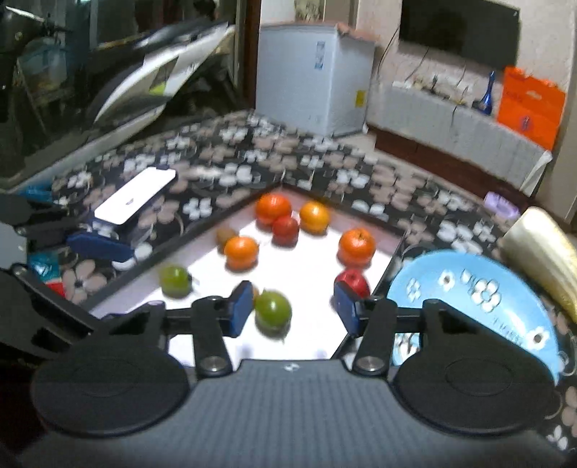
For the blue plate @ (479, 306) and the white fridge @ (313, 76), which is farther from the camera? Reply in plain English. The white fridge is the farther one.
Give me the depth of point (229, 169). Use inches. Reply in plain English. Depth: 17.9 inches.
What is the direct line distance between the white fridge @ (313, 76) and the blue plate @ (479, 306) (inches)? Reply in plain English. About 72.5 inches apart.
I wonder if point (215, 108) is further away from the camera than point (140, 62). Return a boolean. true
